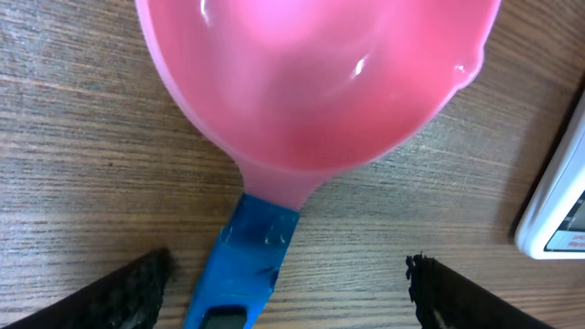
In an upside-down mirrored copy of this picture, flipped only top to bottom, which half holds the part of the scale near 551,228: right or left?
right
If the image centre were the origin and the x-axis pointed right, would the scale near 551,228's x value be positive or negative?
positive
